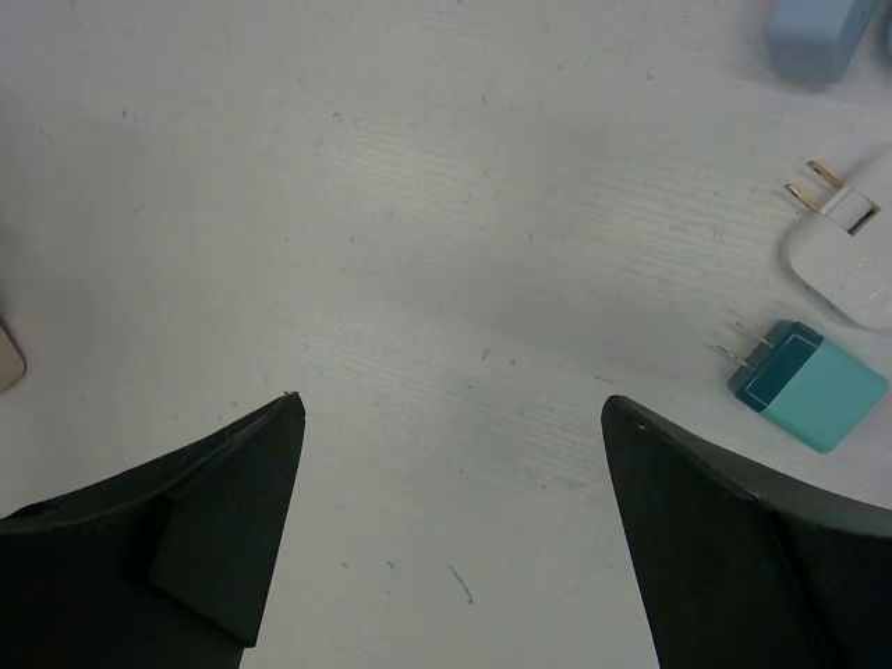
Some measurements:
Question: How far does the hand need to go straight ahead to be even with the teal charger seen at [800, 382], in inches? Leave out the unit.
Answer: 2.0

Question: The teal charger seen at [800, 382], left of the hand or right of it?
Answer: right

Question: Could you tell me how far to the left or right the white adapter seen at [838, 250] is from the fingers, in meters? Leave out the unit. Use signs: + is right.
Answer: +0.160

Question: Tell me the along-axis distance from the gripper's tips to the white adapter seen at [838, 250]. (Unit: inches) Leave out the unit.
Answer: 3.7

